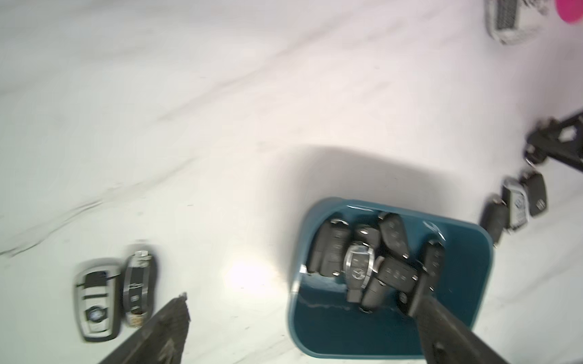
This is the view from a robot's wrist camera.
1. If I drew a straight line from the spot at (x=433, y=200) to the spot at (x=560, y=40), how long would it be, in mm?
284mm
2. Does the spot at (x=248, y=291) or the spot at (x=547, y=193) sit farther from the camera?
It would be the spot at (x=547, y=193).
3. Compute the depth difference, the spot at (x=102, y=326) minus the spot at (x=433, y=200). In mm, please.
That's about -80mm.
